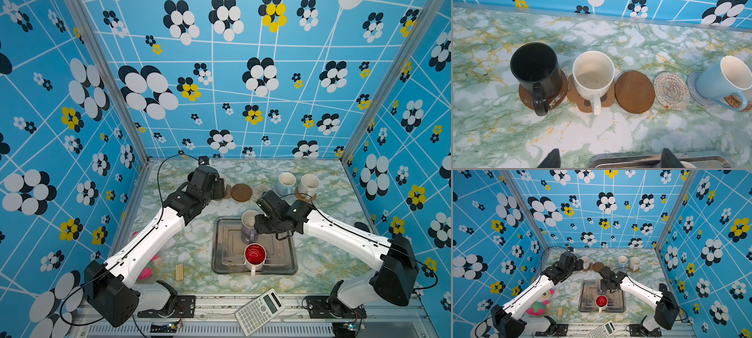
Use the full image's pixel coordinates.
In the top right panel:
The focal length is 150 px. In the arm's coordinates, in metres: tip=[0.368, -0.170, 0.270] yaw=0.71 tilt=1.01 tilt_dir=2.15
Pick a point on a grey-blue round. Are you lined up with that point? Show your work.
Grey-blue round: at (692, 87)
Spot straight below the gripper: (584, 162)
Gap right in the image ≈ 0.298 m
Gap up in the image ≈ 0.175 m
Image right, in the arm's axes = (cos(yaw), sin(yaw)) = (cos(0.71), sin(0.71)) = (0.758, 0.652)
Image up, in the arm's axes = (-sin(yaw), cos(yaw)) = (-0.652, 0.758)
Move = gap right · image right + gap up · image up = 0.298 · (0.758, 0.652) + 0.175 · (-0.652, 0.758) = (0.112, 0.327) m
New position = tip + move = (0.368, -0.170) + (0.112, 0.327) = (0.480, 0.157) m
Distance to move = √(0.112² + 0.327²) = 0.346 m
Lined up (within 0.02 m)? 0.346 ≥ 0.02, so no
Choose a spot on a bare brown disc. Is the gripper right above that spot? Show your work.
Bare brown disc: at (634, 91)
Spot straight below the gripper: (584, 162)
Gap right in the image ≈ 0.120 m
Gap up in the image ≈ 0.152 m
Image right, in the arm's axes = (cos(yaw), sin(yaw)) = (cos(0.71), sin(0.71)) = (0.758, 0.652)
Image up, in the arm's axes = (-sin(yaw), cos(yaw)) = (-0.652, 0.758)
Move = gap right · image right + gap up · image up = 0.120 · (0.758, 0.652) + 0.152 · (-0.652, 0.758) = (-0.008, 0.193) m
New position = tip + move = (0.368, -0.170) + (-0.008, 0.193) = (0.360, 0.023) m
Distance to move = √((-0.008)² + 0.193²) = 0.193 m
Lined up (within 0.02 m)? 0.193 ≥ 0.02, so no
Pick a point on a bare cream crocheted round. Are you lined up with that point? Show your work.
Bare cream crocheted round: at (671, 90)
Spot straight below the gripper: (584, 162)
Gap right in the image ≈ 0.229 m
Gap up in the image ≈ 0.162 m
Image right, in the arm's axes = (cos(yaw), sin(yaw)) = (cos(0.71), sin(0.71)) = (0.758, 0.652)
Image up, in the arm's axes = (-sin(yaw), cos(yaw)) = (-0.652, 0.758)
Move = gap right · image right + gap up · image up = 0.229 · (0.758, 0.652) + 0.162 · (-0.652, 0.758) = (0.068, 0.272) m
New position = tip + move = (0.368, -0.170) + (0.068, 0.272) = (0.436, 0.102) m
Distance to move = √(0.068² + 0.272²) = 0.280 m
Lined up (within 0.02 m)? 0.280 ≥ 0.02, so no
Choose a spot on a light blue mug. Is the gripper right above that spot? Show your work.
Light blue mug: at (722, 80)
Spot straight below the gripper: (584, 162)
Gap right in the image ≈ 0.295 m
Gap up in the image ≈ 0.150 m
Image right, in the arm's axes = (cos(yaw), sin(yaw)) = (cos(0.71), sin(0.71)) = (0.758, 0.652)
Image up, in the arm's axes = (-sin(yaw), cos(yaw)) = (-0.652, 0.758)
Move = gap right · image right + gap up · image up = 0.295 · (0.758, 0.652) + 0.150 · (-0.652, 0.758) = (0.126, 0.306) m
New position = tip + move = (0.368, -0.170) + (0.126, 0.306) = (0.494, 0.136) m
Distance to move = √(0.126² + 0.306²) = 0.331 m
Lined up (within 0.02 m)? 0.331 ≥ 0.02, so no
